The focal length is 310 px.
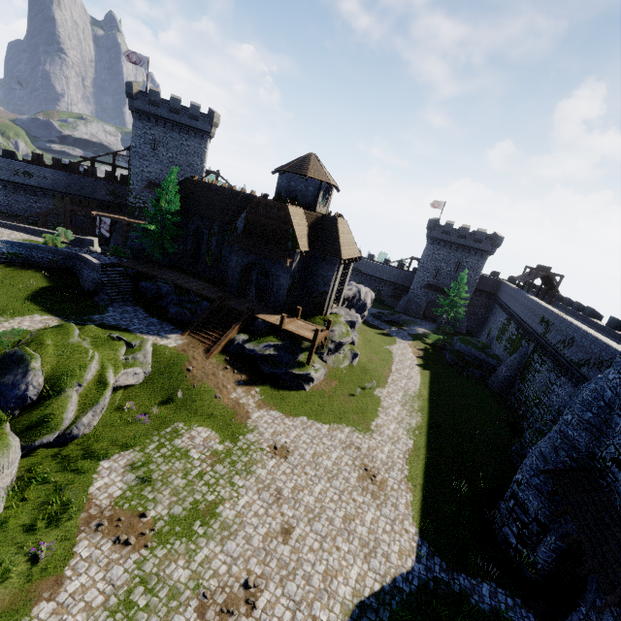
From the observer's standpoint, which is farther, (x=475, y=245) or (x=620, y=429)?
(x=475, y=245)

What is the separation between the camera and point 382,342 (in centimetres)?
3938

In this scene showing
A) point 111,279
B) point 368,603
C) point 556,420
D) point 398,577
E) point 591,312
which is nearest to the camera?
point 368,603

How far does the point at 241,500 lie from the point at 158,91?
1933 inches

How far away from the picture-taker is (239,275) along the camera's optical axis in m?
28.0

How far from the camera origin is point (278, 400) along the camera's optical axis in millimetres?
22281

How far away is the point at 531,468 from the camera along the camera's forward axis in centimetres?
1595

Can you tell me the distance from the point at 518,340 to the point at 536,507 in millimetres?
26111

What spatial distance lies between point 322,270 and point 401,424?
14.4 metres

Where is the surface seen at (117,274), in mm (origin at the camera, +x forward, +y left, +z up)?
(27812, 17252, 3259)

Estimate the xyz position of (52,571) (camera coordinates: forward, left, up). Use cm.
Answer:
(1033, 857, -870)

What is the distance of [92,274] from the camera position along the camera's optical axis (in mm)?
26219

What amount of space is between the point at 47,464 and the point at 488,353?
134ft

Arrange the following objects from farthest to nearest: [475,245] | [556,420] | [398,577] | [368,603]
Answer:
[475,245] > [556,420] > [398,577] > [368,603]

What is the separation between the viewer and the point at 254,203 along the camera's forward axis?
26.3 meters

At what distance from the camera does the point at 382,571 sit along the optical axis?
13.2m

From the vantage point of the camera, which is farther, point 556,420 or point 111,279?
point 111,279

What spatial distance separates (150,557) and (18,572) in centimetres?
383

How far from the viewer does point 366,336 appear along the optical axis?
37.8 m

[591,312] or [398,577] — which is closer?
[398,577]

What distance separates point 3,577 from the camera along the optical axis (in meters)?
9.70

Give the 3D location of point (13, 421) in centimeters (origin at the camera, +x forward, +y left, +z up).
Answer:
(1393, 1334, -498)

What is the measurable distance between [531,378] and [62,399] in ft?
119
